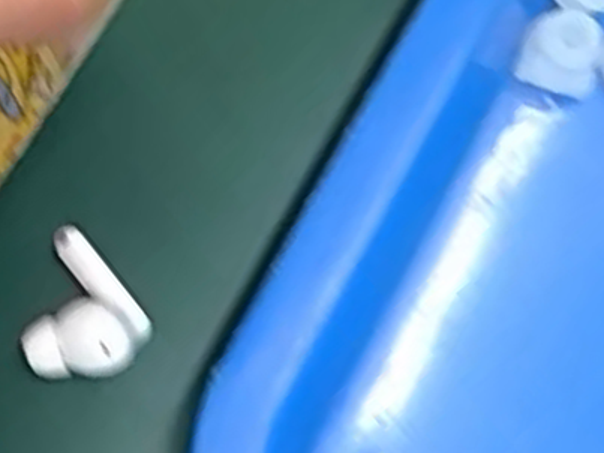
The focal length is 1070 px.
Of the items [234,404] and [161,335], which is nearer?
[234,404]

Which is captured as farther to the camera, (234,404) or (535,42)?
(535,42)

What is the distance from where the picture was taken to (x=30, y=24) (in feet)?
0.45

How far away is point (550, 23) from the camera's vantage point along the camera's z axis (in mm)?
244

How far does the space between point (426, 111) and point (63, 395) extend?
0.10m

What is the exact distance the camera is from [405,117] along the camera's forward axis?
22.5 cm

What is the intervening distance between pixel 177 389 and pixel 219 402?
31 millimetres

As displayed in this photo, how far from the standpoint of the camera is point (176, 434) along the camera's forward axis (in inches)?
8.78

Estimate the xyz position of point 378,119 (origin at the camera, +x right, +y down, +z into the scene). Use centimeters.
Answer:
(1.5, -2.2, 21.9)

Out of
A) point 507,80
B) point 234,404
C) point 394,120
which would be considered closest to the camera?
point 234,404

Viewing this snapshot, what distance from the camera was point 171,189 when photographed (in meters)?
0.24

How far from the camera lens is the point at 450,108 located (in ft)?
0.77

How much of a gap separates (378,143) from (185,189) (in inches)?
1.77

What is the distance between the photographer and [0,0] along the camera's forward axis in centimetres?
13.5

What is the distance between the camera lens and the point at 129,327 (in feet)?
0.71

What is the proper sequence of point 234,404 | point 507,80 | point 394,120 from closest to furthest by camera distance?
point 234,404 → point 394,120 → point 507,80

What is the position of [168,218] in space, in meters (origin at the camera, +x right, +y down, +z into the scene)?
(-0.029, -0.002, 0.232)

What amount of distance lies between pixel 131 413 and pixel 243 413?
0.04 metres

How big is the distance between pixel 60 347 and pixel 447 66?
0.10 metres

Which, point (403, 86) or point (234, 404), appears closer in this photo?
point (234, 404)

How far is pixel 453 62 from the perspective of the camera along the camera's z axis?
0.766ft

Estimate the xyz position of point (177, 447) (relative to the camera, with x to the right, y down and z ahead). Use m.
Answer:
(-0.026, 0.046, 0.223)
